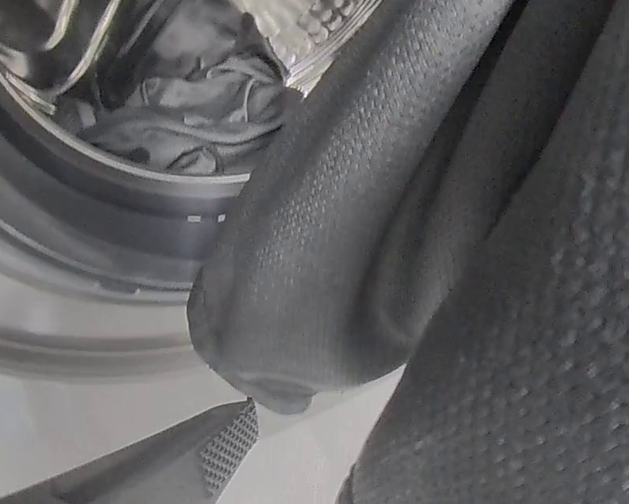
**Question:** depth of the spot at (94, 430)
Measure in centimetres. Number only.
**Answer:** 27.4

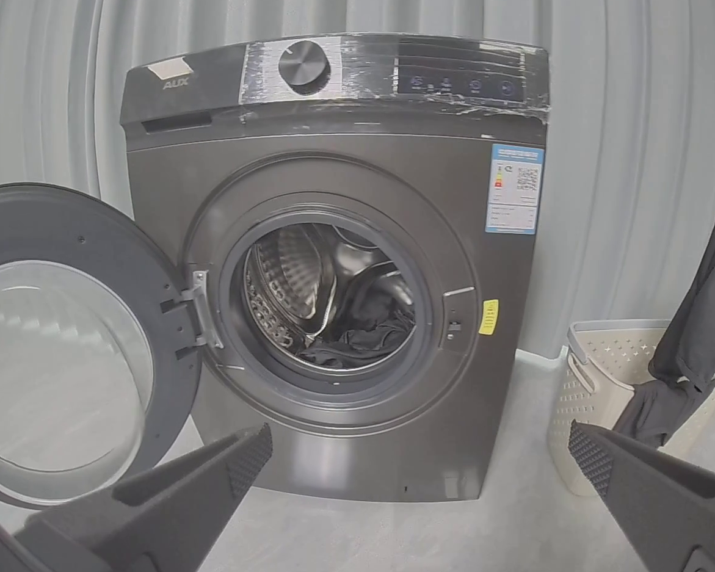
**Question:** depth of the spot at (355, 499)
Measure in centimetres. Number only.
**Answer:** 62.9

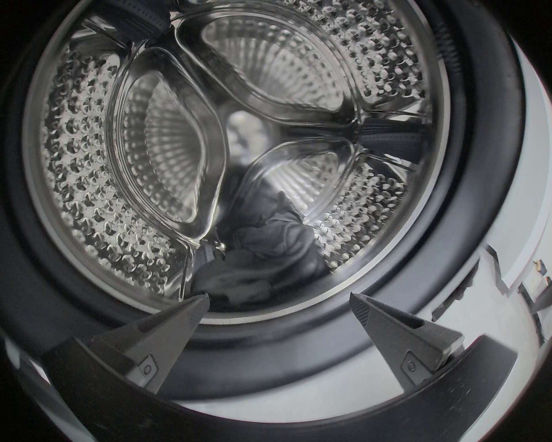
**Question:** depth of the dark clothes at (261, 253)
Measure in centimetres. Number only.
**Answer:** 29.1

